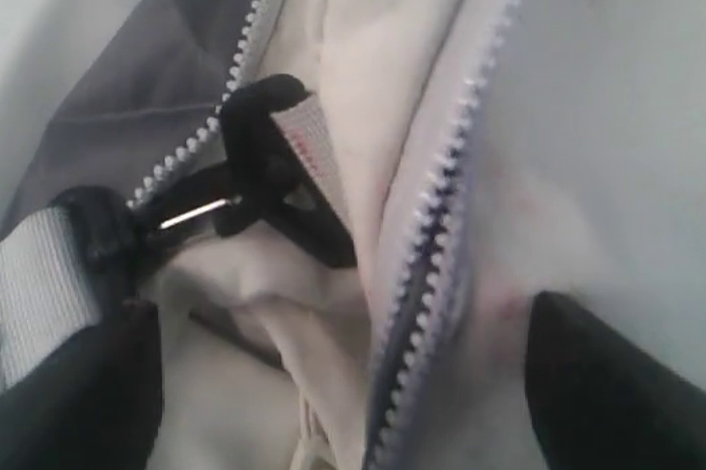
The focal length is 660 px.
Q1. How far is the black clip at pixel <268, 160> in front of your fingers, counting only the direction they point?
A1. 2.3 cm

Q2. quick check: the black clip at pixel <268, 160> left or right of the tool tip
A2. left

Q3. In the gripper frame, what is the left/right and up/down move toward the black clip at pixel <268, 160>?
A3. left 1.5 cm, then up 2.6 cm

